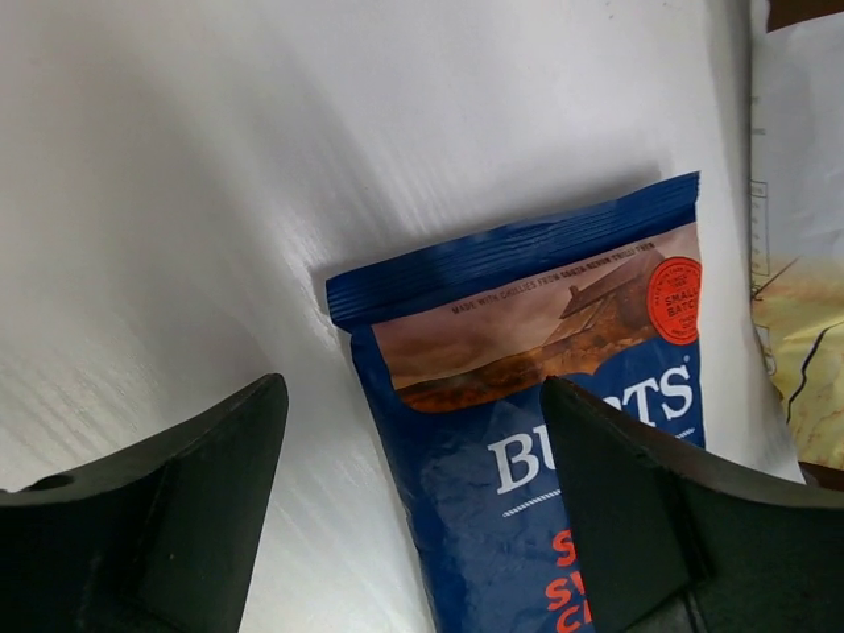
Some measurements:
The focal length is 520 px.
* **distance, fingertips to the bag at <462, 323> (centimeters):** 2.3
